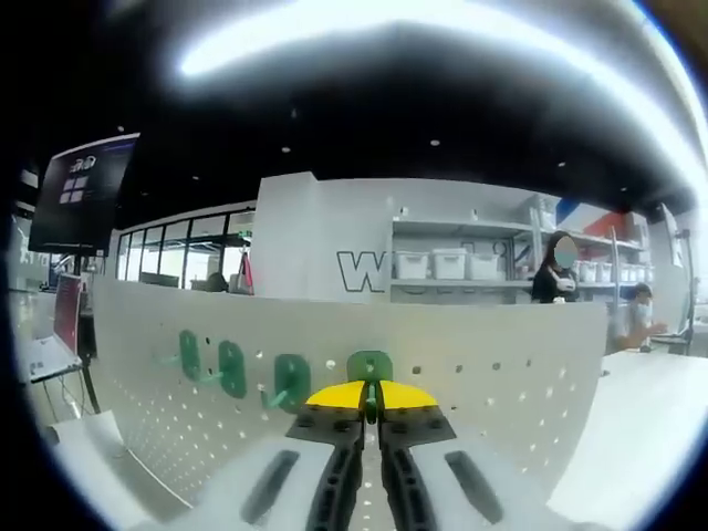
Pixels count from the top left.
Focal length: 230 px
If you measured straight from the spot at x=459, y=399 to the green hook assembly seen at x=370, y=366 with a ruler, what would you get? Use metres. The estimated distance from the green hook assembly seen at x=370, y=366 to the spot at x=459, y=399 is 0.06 metres.
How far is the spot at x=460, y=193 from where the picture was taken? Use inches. Measured from the camera, the spot at x=460, y=193 is 104 inches away.
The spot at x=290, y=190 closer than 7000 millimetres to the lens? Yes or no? yes
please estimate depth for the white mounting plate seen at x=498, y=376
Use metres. The z-distance from the camera to the white mounting plate seen at x=498, y=376 is 0.12 metres.
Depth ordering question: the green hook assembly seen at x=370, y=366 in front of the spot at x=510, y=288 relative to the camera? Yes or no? yes
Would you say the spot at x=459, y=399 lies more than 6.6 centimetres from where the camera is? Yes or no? yes
